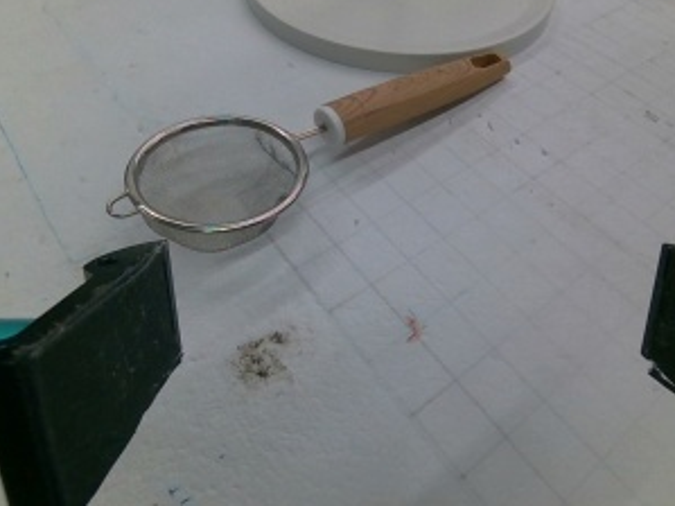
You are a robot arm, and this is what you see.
Would a 0.9cm gap between the fingers be wide enough for the handle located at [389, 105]? (yes/no)
no
The strainer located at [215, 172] is the destination. Which way should the handle be pushed: left or right?
left
